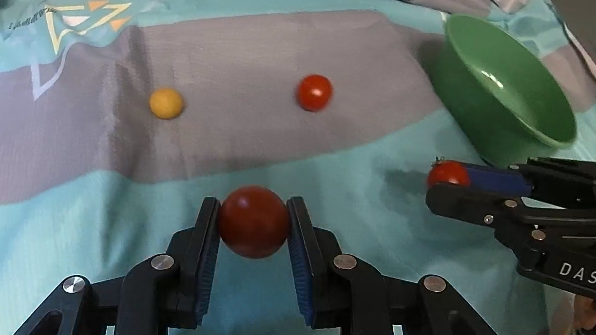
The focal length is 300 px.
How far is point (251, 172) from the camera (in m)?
0.215
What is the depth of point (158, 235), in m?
0.171
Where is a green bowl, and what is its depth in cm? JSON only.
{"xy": [502, 87], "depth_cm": 30.8}
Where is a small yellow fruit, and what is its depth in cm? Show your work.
Location: (166, 103)
Endpoints: (149, 103), (184, 103)
Size in the image = 184 - 149 = 35 px
True size ≈ 2.8 cm
Depth = focal length × true size / size in the image = 300 × 2.8 / 35 = 24.0 cm
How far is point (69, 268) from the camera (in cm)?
13.2
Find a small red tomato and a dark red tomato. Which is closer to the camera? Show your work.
Small red tomato: at (315, 90), depth ≈ 24.4 cm
Dark red tomato: at (253, 219), depth ≈ 10.2 cm
Comparison: 10.2 < 24.4
Answer: dark red tomato
